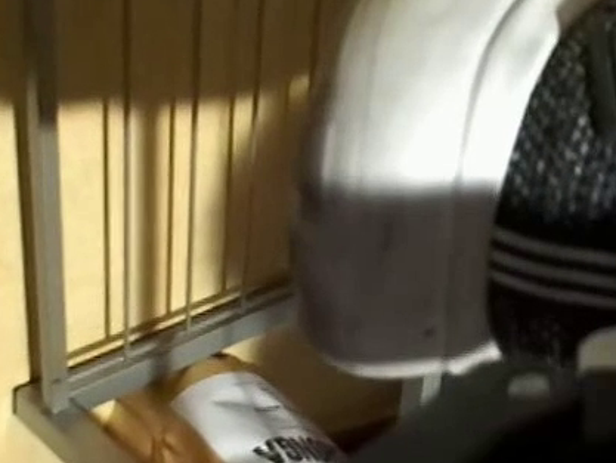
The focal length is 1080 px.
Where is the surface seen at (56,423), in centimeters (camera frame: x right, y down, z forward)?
(-10.4, 8.2, 50.8)

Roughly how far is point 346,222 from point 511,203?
2.5cm

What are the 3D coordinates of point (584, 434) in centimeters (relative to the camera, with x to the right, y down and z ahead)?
(3.0, 2.3, 11.7)

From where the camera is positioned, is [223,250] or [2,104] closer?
[2,104]

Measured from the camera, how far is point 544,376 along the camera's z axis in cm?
11.9

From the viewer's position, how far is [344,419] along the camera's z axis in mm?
703

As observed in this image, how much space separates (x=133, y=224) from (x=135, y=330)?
5.8 centimetres

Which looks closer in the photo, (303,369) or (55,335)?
(55,335)

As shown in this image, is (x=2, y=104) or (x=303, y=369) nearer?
(x=2, y=104)

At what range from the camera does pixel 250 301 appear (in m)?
0.59

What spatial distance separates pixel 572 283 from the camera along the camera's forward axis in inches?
6.25

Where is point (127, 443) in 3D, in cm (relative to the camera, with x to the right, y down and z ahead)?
(-7.5, 9.2, 51.1)

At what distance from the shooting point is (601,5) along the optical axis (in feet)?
0.55

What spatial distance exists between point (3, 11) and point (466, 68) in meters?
0.30

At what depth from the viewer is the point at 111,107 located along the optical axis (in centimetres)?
48.0

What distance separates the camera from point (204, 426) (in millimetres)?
530

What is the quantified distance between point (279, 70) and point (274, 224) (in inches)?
3.48

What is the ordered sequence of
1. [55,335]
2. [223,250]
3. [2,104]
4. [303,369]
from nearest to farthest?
[2,104] < [55,335] < [223,250] < [303,369]

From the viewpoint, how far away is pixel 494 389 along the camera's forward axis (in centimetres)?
11.8

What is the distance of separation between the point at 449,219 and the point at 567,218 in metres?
0.02

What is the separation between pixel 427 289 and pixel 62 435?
1.193ft

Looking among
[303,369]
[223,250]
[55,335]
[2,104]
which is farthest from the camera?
[303,369]

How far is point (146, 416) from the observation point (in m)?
0.53
